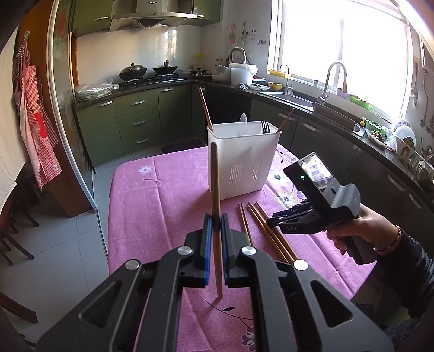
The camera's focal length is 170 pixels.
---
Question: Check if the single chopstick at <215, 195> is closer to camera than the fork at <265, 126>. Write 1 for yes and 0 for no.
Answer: 1

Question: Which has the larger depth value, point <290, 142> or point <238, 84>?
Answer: point <238, 84>

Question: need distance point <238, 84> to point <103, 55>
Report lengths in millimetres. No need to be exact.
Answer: approximately 1635 mm

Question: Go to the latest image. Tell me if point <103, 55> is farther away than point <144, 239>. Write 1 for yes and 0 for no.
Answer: 1

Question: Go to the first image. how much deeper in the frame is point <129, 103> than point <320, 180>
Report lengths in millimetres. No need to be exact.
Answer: approximately 1185 mm

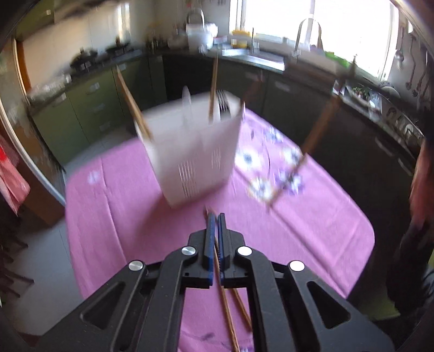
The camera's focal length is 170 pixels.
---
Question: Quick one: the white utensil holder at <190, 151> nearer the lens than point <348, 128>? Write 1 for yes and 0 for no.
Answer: 1

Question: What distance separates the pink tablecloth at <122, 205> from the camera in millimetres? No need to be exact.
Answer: approximately 292 mm

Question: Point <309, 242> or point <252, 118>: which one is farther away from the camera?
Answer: point <252, 118>

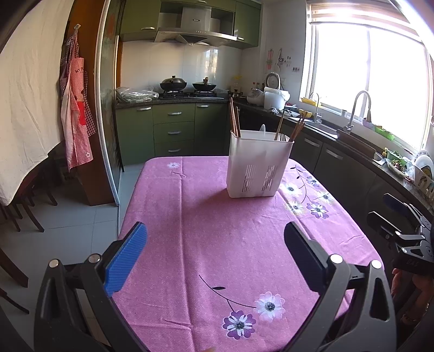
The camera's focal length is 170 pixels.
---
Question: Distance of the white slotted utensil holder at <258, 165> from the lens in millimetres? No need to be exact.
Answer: approximately 368 mm

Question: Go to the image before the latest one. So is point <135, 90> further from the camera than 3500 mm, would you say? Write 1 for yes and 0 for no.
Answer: 0

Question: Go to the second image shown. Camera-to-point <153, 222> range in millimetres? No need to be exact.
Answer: approximately 276 mm

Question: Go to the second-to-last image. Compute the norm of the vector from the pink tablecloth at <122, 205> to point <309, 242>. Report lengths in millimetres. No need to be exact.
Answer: approximately 365 mm

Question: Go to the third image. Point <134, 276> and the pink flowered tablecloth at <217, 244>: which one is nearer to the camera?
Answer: point <134, 276>

